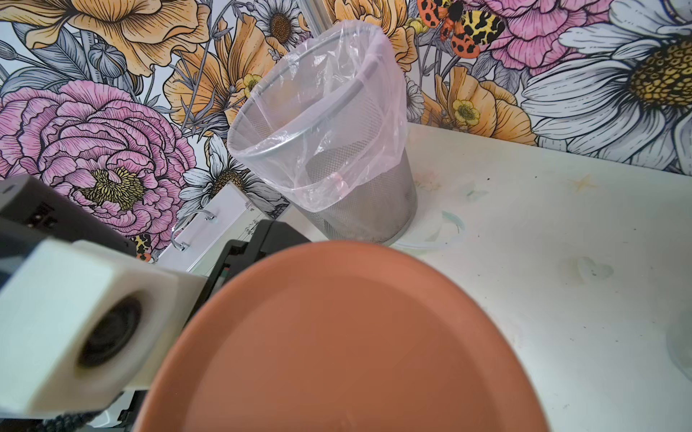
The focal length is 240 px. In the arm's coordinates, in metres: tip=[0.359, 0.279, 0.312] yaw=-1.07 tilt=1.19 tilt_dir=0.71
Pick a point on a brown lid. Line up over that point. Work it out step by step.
Brown lid: pixel (277, 356)
Spot straight below the gripper: (451, 413)
Gap right in the image ≈ 0.005 m (measured in the arm's xy plane; from this camera angle, the point appears left of the landing spot)
Gap up in the image ≈ -0.006 m (measured in the arm's xy plane; from this camera angle, the point appears above the landing spot)
Image right, in the arm's axes = (cos(yaw), sin(yaw)) = (cos(-1.07), sin(-1.07)) = (0.480, -0.877)
Image up, in the arm's axes = (-sin(yaw), cos(yaw)) = (0.877, 0.480)
Move = gap right × image right + gap up × image up = 0.005 × (0.480, -0.877) + (-0.006) × (0.877, 0.480) = (-0.003, -0.007) m
New position = tip + move = (0.359, 0.279) + (-0.003, -0.007) = (0.356, 0.272) m
Distance to move = √((-0.003)² + (-0.007)²) = 0.008 m
Lined up before the move (within 0.02 m)? 0.008 < 0.02, so yes
